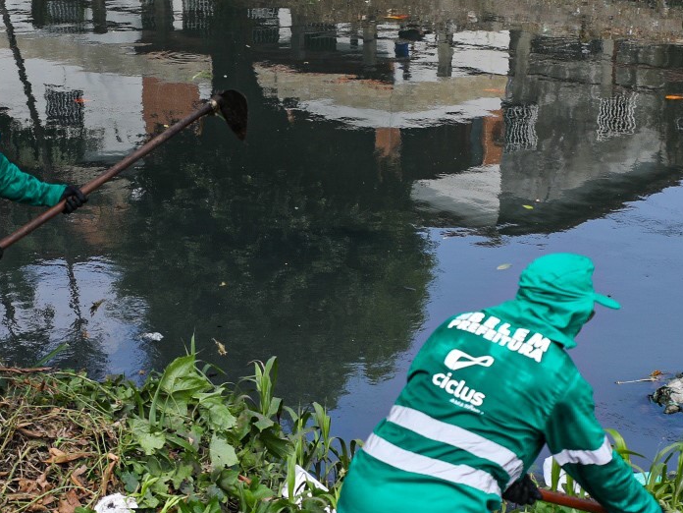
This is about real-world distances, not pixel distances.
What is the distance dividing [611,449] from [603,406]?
2.54m

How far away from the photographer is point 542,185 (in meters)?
9.39

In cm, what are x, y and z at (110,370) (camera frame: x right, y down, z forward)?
(-109, 54, 653)

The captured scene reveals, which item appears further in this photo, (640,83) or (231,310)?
(640,83)

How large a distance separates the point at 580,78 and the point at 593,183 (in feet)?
8.88

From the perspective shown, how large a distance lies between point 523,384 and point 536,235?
4.83m

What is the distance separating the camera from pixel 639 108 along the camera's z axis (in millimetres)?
11114

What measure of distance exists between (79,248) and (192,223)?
29.9 inches

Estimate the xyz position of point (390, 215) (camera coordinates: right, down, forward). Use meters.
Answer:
(0.29, -0.25, 8.73)

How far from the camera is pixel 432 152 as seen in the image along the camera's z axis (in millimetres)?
9951

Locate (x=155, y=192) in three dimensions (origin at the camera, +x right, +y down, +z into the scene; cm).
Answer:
(-120, -42, 899)

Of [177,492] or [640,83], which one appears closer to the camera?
[177,492]

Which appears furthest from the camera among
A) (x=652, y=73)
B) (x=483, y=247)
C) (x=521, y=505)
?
(x=652, y=73)

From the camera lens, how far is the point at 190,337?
6860 mm

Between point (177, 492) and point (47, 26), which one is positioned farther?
point (47, 26)

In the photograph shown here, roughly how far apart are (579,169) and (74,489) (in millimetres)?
5390

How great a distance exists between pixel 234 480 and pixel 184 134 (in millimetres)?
5195

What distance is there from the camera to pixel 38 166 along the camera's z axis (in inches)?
368

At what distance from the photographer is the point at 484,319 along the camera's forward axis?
150 inches

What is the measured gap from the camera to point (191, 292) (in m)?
7.46

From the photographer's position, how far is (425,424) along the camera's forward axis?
12.3 ft

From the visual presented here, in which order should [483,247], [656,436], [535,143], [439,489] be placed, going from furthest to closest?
[535,143], [483,247], [656,436], [439,489]

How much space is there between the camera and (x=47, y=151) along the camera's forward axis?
9.68m
